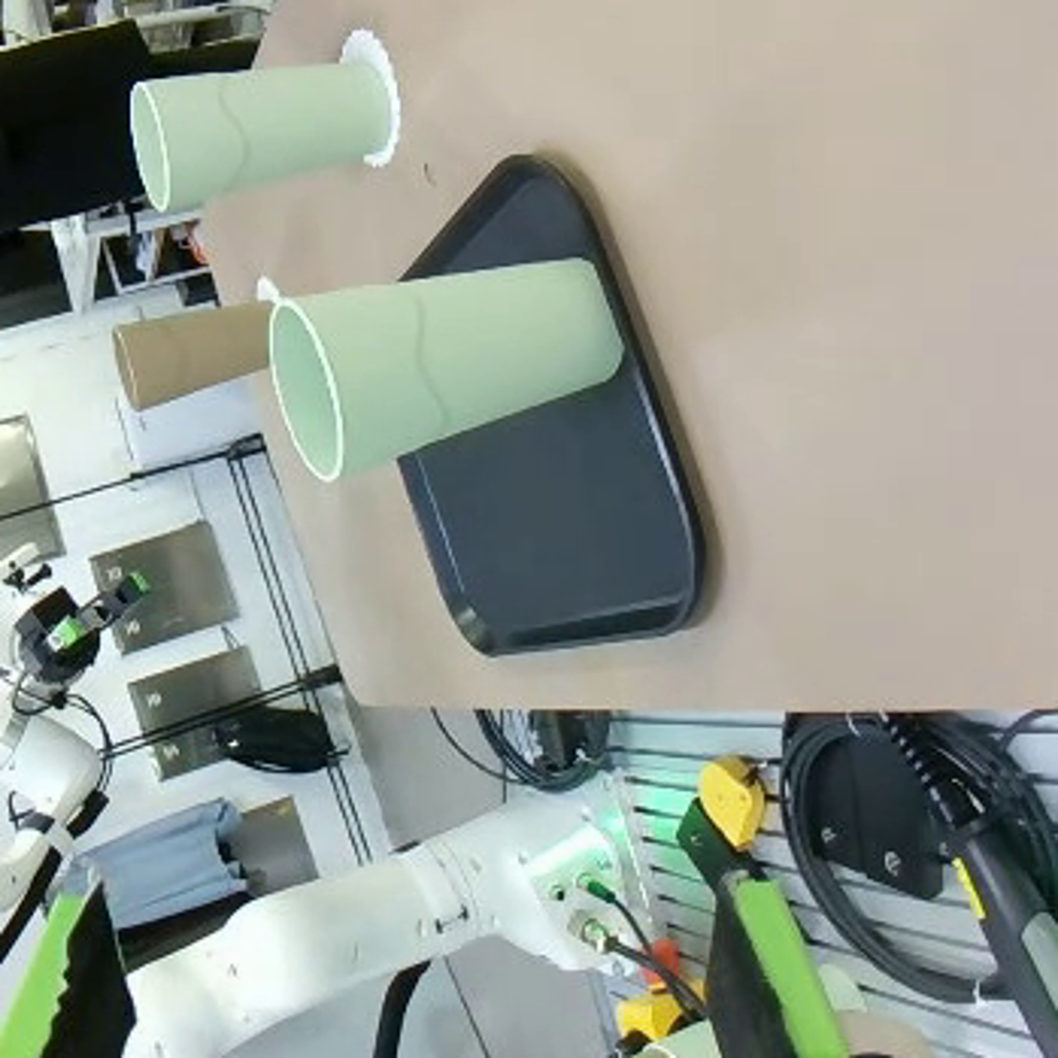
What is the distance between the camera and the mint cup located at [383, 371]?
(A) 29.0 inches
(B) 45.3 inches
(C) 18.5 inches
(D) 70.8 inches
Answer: (C) 18.5 inches
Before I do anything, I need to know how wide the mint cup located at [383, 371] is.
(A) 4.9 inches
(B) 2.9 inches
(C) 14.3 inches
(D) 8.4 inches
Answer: (B) 2.9 inches
